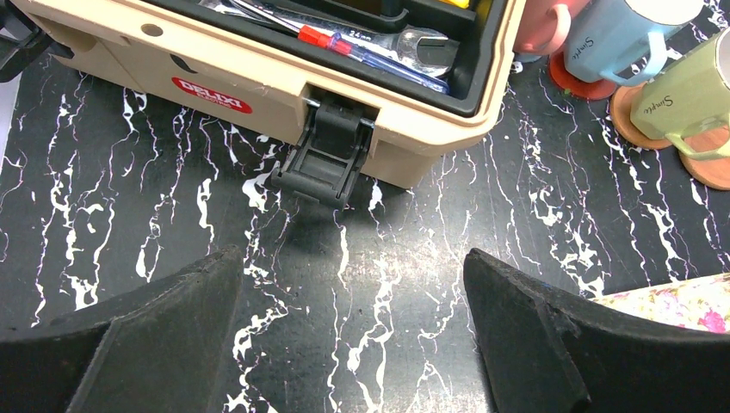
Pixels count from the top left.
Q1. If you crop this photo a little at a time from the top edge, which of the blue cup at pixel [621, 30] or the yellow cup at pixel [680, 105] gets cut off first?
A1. the blue cup

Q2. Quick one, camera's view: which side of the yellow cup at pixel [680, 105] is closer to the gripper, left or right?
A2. left

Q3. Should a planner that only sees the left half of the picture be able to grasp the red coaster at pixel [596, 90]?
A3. no

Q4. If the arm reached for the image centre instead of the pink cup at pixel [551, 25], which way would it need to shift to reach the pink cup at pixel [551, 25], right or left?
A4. right

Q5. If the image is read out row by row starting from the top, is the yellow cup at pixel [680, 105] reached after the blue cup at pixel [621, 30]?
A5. yes

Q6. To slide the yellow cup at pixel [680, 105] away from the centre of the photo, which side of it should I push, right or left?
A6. left

